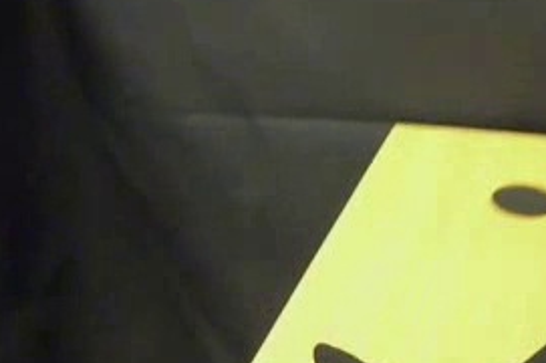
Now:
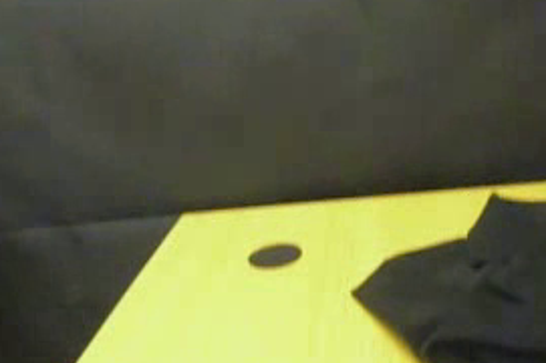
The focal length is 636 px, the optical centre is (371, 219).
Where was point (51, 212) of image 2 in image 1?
[233, 99]
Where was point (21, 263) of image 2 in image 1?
[184, 150]
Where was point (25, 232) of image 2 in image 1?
[197, 123]
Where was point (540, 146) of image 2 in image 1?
out of view
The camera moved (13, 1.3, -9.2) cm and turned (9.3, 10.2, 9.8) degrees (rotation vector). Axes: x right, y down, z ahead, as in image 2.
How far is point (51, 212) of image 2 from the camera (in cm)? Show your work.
In image 1: (233, 99)
Lens distortion: too large to triangulate
Estimated depth ≈ 77.1 cm
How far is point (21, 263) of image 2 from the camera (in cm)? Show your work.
In image 1: (184, 150)
Lens distortion: too large to triangulate
Estimated depth ≈ 79.9 cm
